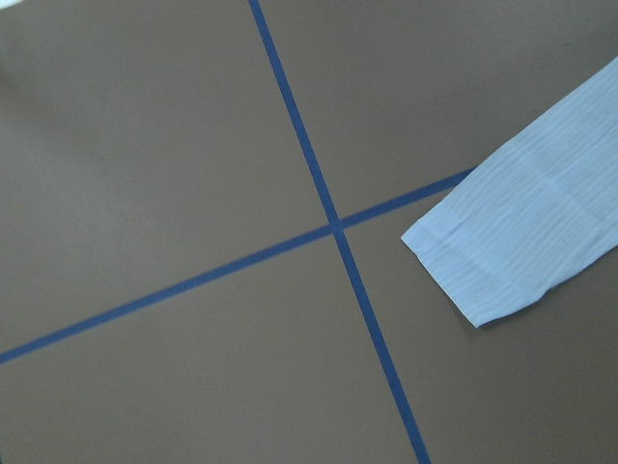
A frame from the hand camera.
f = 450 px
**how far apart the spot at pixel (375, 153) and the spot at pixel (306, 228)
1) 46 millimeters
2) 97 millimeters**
2

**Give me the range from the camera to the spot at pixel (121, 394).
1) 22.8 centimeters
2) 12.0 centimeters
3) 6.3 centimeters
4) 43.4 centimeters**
4

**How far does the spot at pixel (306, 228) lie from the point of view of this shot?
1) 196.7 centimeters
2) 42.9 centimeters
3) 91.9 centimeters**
2

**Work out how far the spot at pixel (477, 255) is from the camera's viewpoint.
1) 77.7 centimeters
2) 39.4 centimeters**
2

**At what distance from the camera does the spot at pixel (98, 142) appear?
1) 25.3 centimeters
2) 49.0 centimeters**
2

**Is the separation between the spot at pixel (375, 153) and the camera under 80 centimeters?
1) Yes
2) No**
1

